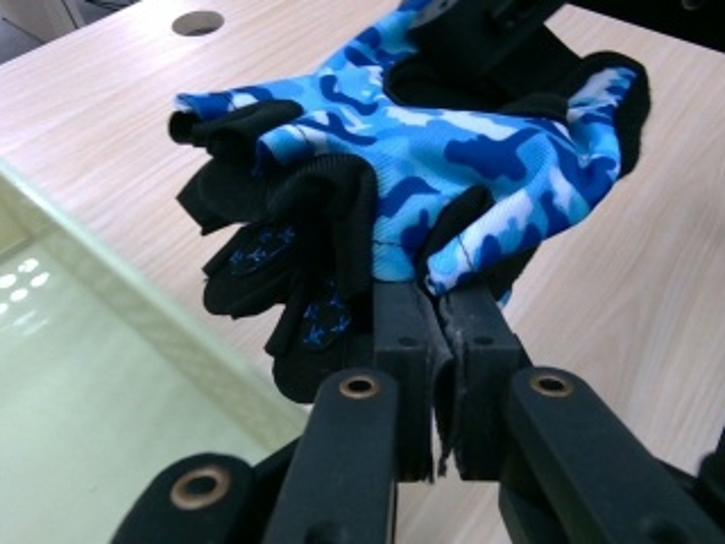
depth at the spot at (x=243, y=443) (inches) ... 9.3
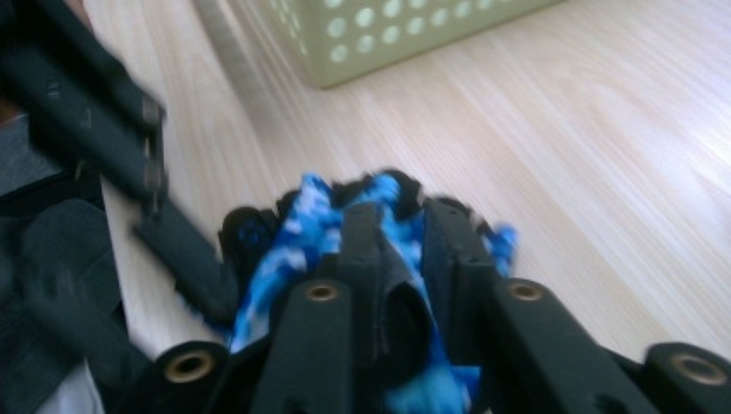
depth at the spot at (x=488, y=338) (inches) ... 2.5
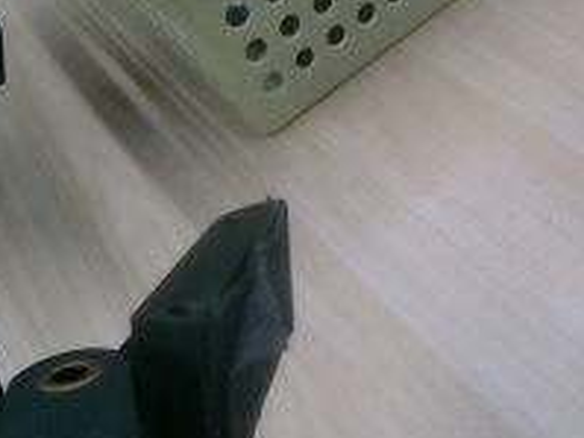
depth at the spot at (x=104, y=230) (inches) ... 10.3
